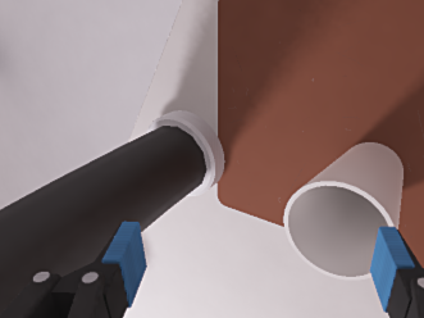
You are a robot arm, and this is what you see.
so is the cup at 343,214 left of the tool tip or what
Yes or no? no
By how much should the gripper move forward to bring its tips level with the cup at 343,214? 13.3 cm more.
